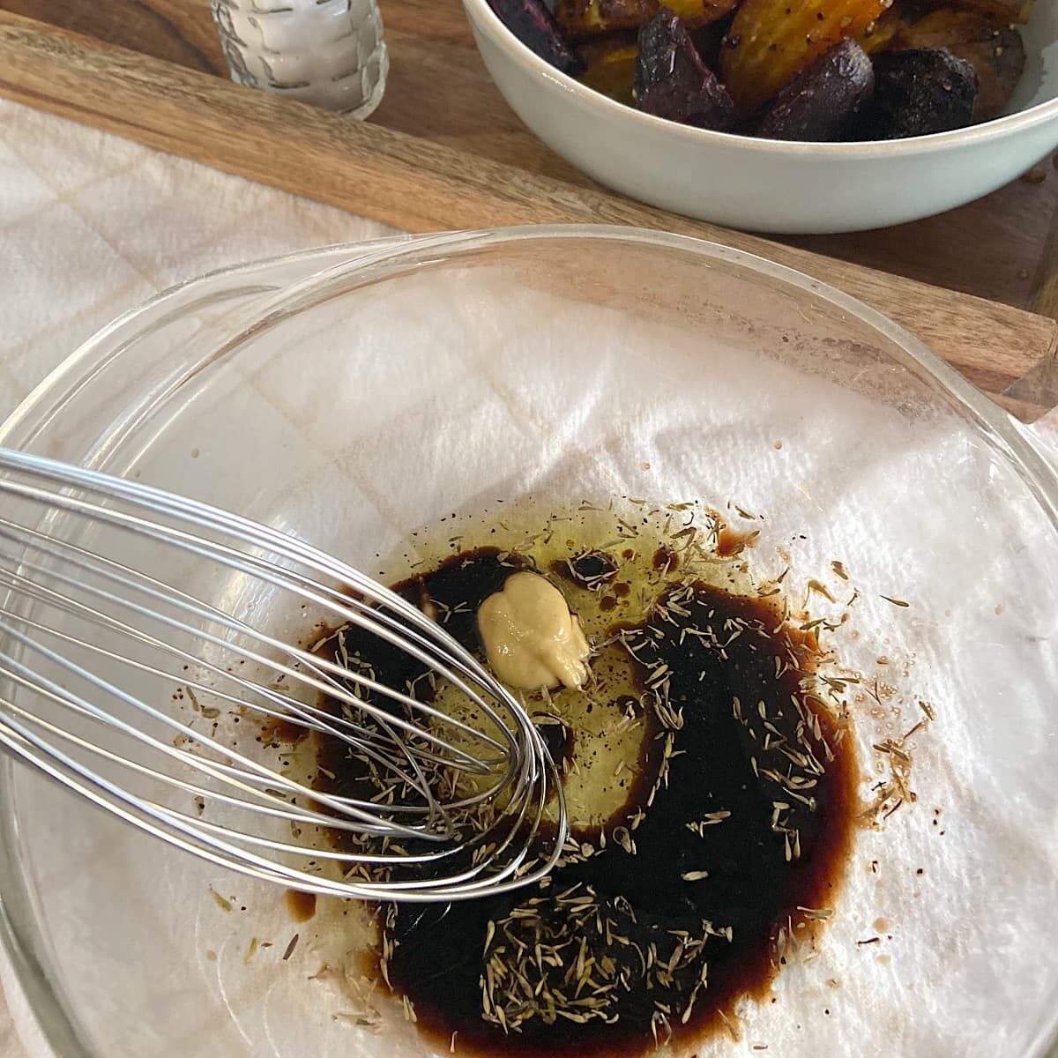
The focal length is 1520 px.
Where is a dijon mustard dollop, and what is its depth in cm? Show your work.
Pixel: (532, 635)
Edge pixels: (501, 589), (568, 686)
Size in the image = sqrt((568 - 501)^2 + (686 - 589)^2) = 118 px
Actual size ≈ 2.7 cm
Distance from the camera = focal length * actual size / size in the image = 1520 * 2.7 / 118 = 34.8 cm
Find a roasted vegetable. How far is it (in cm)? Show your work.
Pixel: (975, 49)
Edge pixels: (921, 18), (1017, 84)
Size in the image = sqrt((1017 - 921)^2 + (84 - 18)^2) = 116 px
Actual size ≈ 2.8 cm
Distance from the camera = focal length * actual size / size in the image = 1520 * 2.8 / 116 = 36.7 cm
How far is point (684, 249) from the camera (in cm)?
36.3
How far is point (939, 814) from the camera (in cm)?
34.8
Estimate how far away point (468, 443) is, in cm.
39.1
